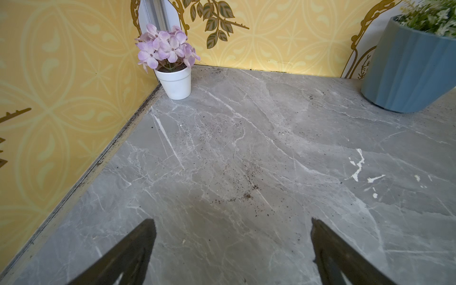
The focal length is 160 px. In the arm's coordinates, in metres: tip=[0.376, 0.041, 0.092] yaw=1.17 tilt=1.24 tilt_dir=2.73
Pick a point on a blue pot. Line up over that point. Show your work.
Blue pot: pixel (410, 74)
Spot straight below the gripper: (229, 258)
Offset right in the picture ≈ 0.286 m
Offset up in the picture ≈ 0.208 m
Picture right, in the arm's axes = (cos(yaw), sin(yaw)) = (cos(1.17), sin(1.17)) = (0.390, 0.921)
Picture up, in the arm's axes = (-sin(yaw), cos(yaw)) = (-0.921, 0.390)
Move = offset right × picture right + offset up × picture up = 0.286 × (0.390, 0.921) + 0.208 × (-0.921, 0.390) = (-0.080, 0.345) m
Target = tip + move = (0.376, 0.041) + (-0.080, 0.345) = (0.296, 0.386) m
Distance to move = √((-0.080)² + 0.345²) = 0.354 m
Lined up before the move (within 0.02 m)? 0.354 ≥ 0.02, so no
